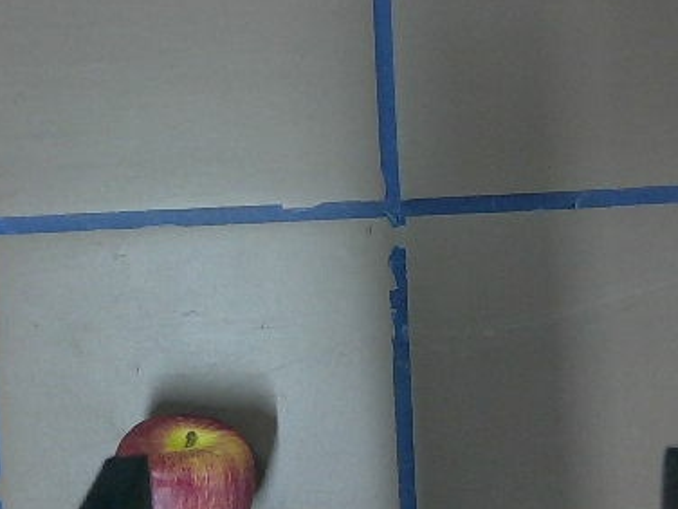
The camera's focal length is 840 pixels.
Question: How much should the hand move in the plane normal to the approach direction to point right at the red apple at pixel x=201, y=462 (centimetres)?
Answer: left: 8.2 cm; down: 11.8 cm

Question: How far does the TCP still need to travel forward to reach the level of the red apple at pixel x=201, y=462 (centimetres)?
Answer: about 24.7 cm

